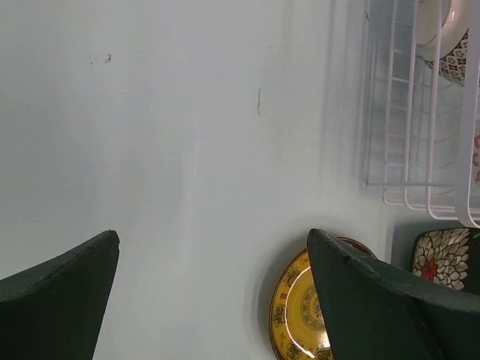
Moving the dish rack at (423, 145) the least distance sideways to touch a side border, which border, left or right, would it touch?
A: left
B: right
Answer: B: right
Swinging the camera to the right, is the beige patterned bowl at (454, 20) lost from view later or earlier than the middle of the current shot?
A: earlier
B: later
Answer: B: later
